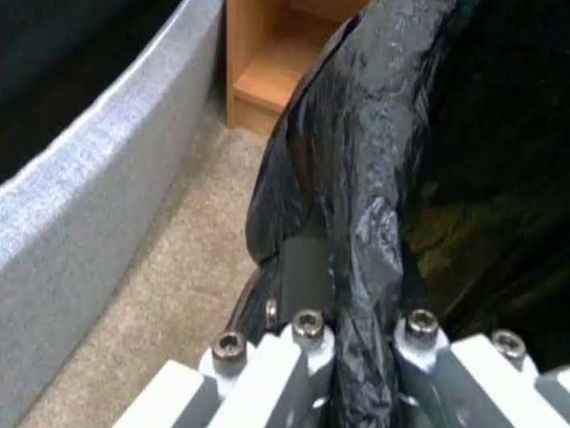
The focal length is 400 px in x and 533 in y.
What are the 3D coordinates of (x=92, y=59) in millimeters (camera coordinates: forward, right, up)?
(419, -196, 118)

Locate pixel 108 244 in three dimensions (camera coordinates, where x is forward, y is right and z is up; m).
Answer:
(0.474, -0.205, -0.028)

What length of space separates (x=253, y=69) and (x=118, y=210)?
0.37 meters

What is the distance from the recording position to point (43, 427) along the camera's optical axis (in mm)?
428

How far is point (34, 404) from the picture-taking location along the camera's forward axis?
440 millimetres

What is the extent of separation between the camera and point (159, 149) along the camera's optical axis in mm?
529

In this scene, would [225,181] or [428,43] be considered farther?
[225,181]

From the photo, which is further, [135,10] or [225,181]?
[225,181]

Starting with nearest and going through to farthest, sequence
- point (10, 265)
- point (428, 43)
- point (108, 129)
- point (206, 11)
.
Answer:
point (428, 43) < point (10, 265) < point (108, 129) < point (206, 11)

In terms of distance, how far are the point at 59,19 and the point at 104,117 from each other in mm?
80

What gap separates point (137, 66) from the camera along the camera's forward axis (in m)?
0.48

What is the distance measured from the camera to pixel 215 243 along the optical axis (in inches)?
23.34

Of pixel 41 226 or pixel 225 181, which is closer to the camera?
pixel 41 226

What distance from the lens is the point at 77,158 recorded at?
0.40 meters

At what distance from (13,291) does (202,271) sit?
24.4 centimetres

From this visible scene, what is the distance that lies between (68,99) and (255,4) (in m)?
0.40

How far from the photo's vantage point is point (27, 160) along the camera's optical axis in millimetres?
365

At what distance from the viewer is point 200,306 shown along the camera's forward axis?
53.0cm

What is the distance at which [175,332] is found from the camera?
50.5 cm

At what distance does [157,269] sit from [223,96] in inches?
12.90

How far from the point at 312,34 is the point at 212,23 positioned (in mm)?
304

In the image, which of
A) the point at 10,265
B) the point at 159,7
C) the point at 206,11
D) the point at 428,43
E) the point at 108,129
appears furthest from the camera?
the point at 206,11

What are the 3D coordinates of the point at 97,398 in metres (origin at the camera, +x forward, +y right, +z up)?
(0.450, -0.210, -0.156)
